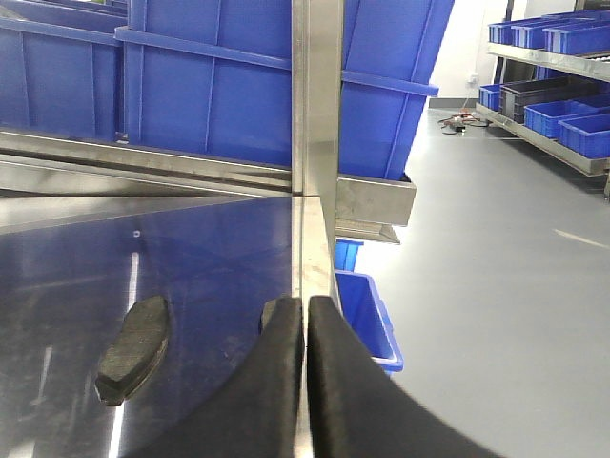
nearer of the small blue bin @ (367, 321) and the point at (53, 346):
the point at (53, 346)
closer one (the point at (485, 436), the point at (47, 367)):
the point at (47, 367)
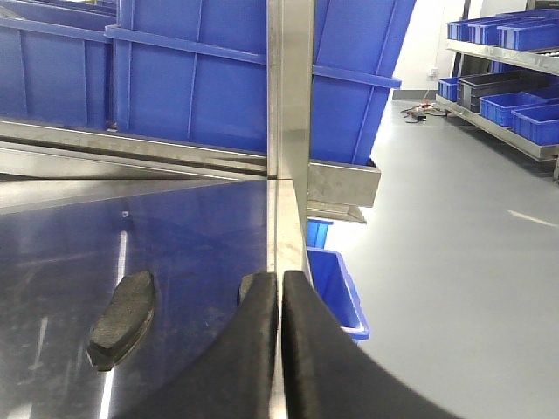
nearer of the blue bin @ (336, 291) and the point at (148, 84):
the point at (148, 84)
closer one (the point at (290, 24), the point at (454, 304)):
the point at (290, 24)
